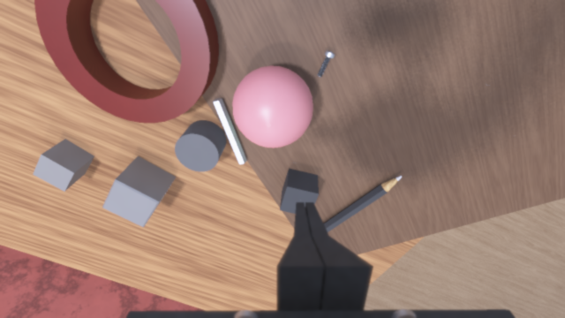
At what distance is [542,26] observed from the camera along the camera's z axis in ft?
0.61

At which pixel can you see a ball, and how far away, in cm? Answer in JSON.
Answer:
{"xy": [273, 106], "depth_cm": 17.0}

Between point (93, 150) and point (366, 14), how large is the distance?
0.27 metres

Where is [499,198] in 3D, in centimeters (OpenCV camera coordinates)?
(20.3, 3.7, 26.1)

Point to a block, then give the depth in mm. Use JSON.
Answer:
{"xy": [298, 190], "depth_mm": 237}

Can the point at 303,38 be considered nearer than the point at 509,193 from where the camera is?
Yes

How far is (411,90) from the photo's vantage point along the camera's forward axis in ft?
0.70

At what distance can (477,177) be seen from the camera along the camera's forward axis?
251 mm

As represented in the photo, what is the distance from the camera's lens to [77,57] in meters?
0.19

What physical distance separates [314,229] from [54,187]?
12.75 inches

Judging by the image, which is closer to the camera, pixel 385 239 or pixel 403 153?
pixel 403 153

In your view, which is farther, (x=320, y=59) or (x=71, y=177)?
(x=71, y=177)

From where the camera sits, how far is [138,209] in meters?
0.25

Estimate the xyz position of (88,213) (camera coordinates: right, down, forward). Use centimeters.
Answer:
(-21.6, 6.1, 31.1)

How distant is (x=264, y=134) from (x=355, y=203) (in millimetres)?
134

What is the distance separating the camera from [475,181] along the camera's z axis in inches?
9.96

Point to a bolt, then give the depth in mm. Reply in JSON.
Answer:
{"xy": [326, 62], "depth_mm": 202}

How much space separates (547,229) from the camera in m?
1.26

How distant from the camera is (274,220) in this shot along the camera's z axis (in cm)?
29.7

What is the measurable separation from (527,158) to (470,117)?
0.07 m

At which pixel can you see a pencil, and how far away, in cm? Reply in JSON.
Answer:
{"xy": [360, 204], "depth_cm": 26.4}

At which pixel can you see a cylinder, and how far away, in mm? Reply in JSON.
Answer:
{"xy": [200, 146], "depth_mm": 222}
